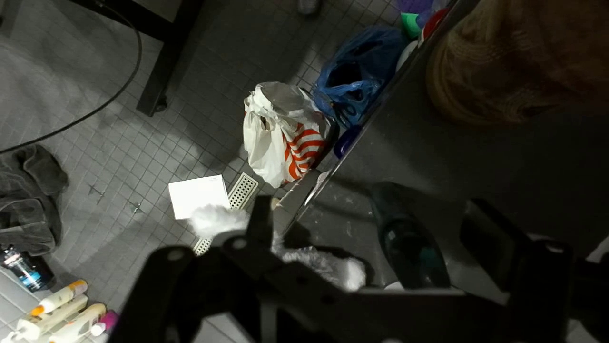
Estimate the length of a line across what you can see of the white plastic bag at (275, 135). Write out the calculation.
True size ≈ 29.5 cm
Edges: (250, 166), (308, 96)
Size in the image = √((308 − 250)² + (166 − 96)²) = 91 px
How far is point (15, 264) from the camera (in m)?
1.31
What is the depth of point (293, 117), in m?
0.96
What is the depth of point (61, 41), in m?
1.27
